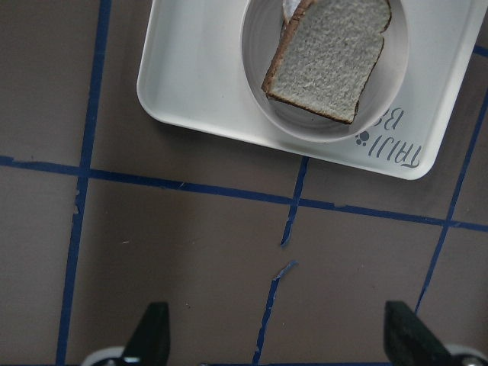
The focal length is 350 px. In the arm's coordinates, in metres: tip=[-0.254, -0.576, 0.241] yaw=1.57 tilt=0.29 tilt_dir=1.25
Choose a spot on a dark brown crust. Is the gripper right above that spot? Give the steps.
Dark brown crust: at (295, 17)
Going straight down, the gripper lands at: (196, 193)
Offset right in the picture ≈ 0.096 m
Offset up in the picture ≈ 0.176 m
Picture right, in the arm's axes = (cos(yaw), sin(yaw)) = (cos(1.57), sin(1.57)) = (0.001, 1.000)
Picture up, in the arm's axes = (-sin(yaw), cos(yaw)) = (-1.000, 0.001)
Move = offset right × picture right + offset up × picture up = 0.096 × (0.001, 1.000) + 0.176 × (-1.000, 0.001) = (-0.176, 0.096) m
New position = tip + move = (-0.254, -0.576) + (-0.176, 0.096) = (-0.430, -0.480) m
Distance to move = √((-0.176)² + 0.096²) = 0.200 m
Lined up (within 0.02 m)? 0.200 ≥ 0.02, so no
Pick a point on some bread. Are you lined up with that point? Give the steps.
Bread: at (328, 53)
Going straight down, the gripper lands at: (196, 193)
Offset right in the picture ≈ 0.134 m
Offset up in the picture ≈ 0.144 m
Picture right, in the arm's axes = (cos(yaw), sin(yaw)) = (cos(1.57), sin(1.57)) = (0.001, 1.000)
Picture up, in the arm's axes = (-sin(yaw), cos(yaw)) = (-1.000, 0.001)
Move = offset right × picture right + offset up × picture up = 0.134 × (0.001, 1.000) + 0.144 × (-1.000, 0.001) = (-0.144, 0.134) m
New position = tip + move = (-0.254, -0.576) + (-0.144, 0.134) = (-0.398, -0.442) m
Distance to move = √((-0.144)² + 0.134²) = 0.197 m
Lined up (within 0.02 m)? 0.197 ≥ 0.02, so no
